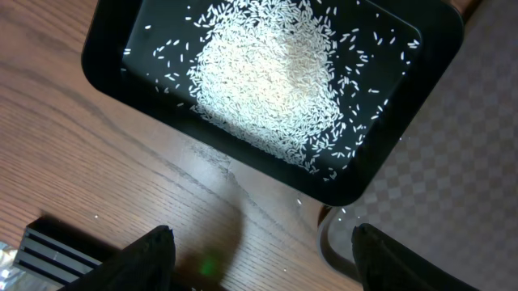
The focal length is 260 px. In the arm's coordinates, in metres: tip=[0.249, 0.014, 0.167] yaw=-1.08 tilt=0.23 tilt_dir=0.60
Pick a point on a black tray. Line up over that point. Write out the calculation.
Black tray: pixel (426, 18)
Where the gripper would land: (264, 140)
Gap right in the picture ≈ 0.135 m
Gap up in the picture ≈ 0.112 m
Picture right, in the arm's axes = (cos(yaw), sin(yaw)) = (cos(-1.08), sin(-1.08)) = (0.471, -0.882)
Picture up, in the arm's axes = (-sin(yaw), cos(yaw)) = (0.882, 0.471)
Move = gap right * picture right + gap up * picture up = 0.135 * (0.471, -0.882) + 0.112 * (0.882, 0.471) = (0.162, -0.066) m
Target = tip + move = (0.249, 0.014) + (0.162, -0.066) = (0.411, -0.052) m
Length of the move = sqrt(0.162^2 + (-0.066)^2) = 0.175 m
Lined up already (within 0.02 m)? 0.175 >= 0.02, so no
